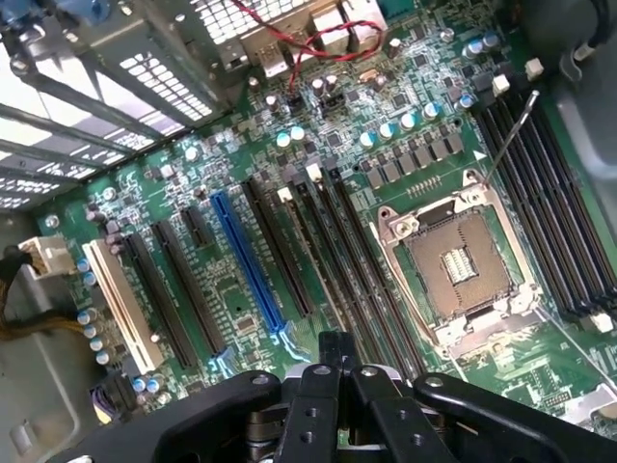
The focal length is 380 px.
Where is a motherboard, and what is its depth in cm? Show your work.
Position in the image: (335, 206)
Edges: (126, 373), (586, 184)
Size in the image = sqrt((586 - 126)^2 + (373 - 184)^2) = 497 px
Actual size: about 30.5 cm
Distance from the camera = focal length * actual size / size in the image = 380 * 30.5 / 497 = 23.3 cm
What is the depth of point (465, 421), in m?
0.095
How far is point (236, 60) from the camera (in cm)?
20.4
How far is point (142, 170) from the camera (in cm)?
23.7
